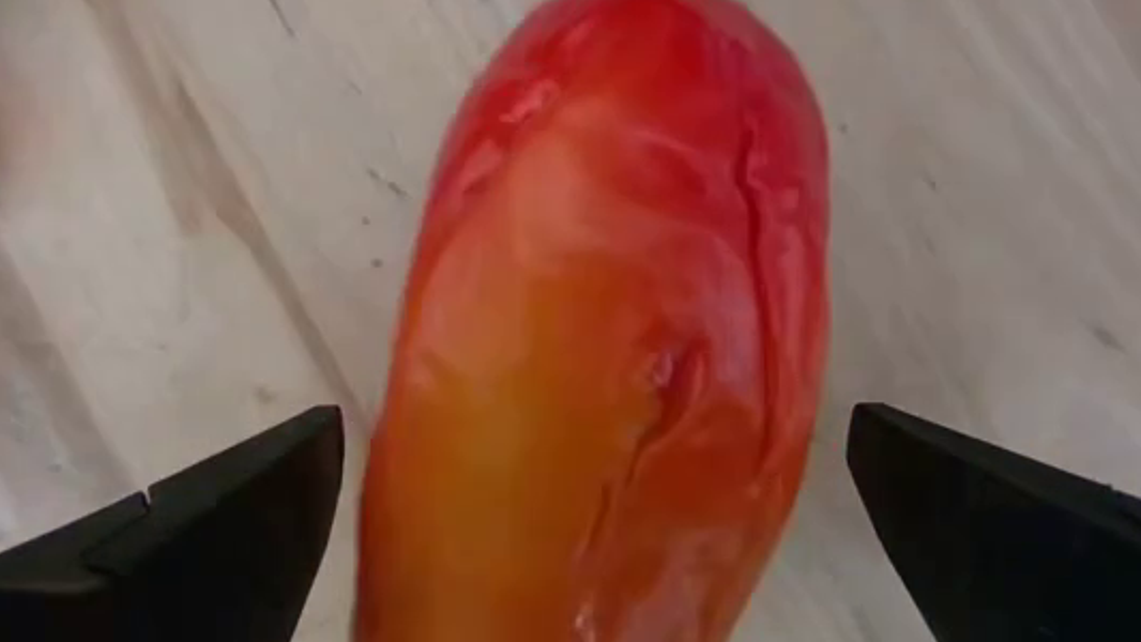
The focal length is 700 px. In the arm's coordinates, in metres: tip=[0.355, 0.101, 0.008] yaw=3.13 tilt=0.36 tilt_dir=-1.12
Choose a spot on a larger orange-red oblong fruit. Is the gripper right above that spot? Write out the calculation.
Larger orange-red oblong fruit: at (587, 311)
Where the gripper would land: (594, 430)
Error right in the image ≈ 0.003 m
Error up in the image ≈ 0.020 m
Image right, in the arm's axes = (cos(yaw), sin(yaw)) = (cos(3.13), sin(3.13)) = (-1.000, 0.012)
Image up, in the arm's axes = (-sin(yaw), cos(yaw)) = (-0.012, -1.000)
Move = error right × image right + error up × image up = 0.003 × (-1.000, 0.012) + 0.020 × (-0.012, -1.000) = (-0.003, -0.020) m
Goal = tip + move = (0.355, 0.101) + (-0.003, -0.020) = (0.352, 0.081) m
Distance to move = √((-0.003)² + (-0.020)²) = 0.02022 m
Lined up (within 0.02 m)? 0.02022 ≥ 0.02, so no
